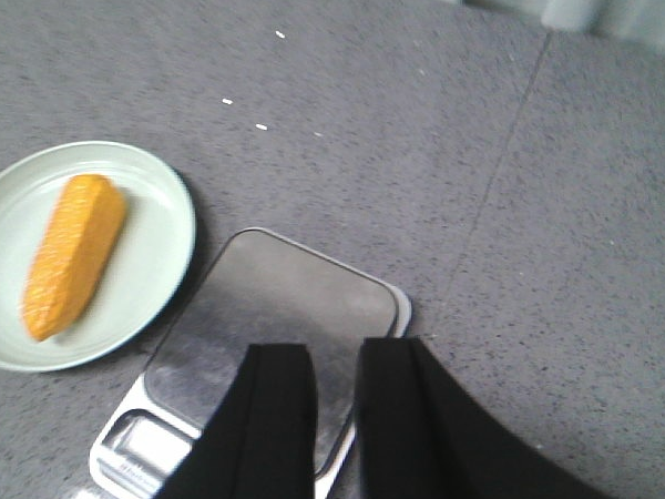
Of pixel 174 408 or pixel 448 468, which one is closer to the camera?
pixel 448 468

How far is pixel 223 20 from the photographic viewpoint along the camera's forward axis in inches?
22.25

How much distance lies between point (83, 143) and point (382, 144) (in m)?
0.260

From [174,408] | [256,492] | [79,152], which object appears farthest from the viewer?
[79,152]

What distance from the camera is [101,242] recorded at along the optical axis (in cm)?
42.4

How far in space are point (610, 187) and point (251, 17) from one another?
38.3 centimetres

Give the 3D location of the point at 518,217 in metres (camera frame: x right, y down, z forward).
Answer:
(0.150, -0.026, 0.445)

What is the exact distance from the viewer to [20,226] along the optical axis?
45.6cm

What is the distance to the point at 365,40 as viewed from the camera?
54.2cm

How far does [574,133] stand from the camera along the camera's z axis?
1.571ft

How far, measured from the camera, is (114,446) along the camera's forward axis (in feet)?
1.174

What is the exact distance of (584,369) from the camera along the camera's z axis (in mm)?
389

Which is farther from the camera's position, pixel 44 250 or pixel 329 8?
pixel 329 8

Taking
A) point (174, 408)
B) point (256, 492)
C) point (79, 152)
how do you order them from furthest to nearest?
1. point (79, 152)
2. point (174, 408)
3. point (256, 492)

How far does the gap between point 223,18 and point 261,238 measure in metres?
0.292

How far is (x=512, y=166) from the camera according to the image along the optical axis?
467mm

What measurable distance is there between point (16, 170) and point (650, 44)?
59.2cm

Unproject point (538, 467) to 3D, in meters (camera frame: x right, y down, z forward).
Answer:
(0.026, 0.028, 0.071)

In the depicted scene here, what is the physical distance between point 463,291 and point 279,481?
364 millimetres

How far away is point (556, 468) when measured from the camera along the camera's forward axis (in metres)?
0.072

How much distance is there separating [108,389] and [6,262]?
14.7 centimetres

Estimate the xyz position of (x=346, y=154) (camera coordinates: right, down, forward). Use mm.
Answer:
(12, -84, 481)

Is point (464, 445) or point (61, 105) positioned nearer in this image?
point (464, 445)
